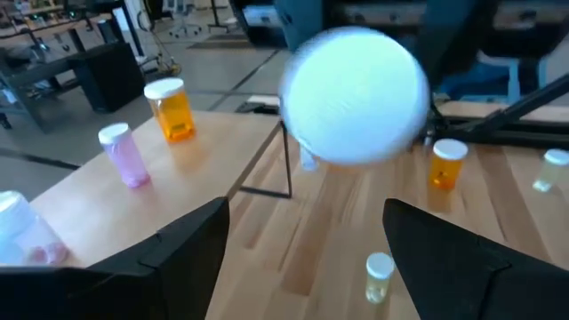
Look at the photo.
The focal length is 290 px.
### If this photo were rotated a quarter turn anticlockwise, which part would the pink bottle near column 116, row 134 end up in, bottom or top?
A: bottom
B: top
A

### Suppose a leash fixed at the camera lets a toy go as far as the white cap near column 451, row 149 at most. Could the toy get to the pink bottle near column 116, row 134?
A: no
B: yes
B

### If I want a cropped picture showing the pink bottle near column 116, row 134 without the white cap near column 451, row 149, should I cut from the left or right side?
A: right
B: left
A

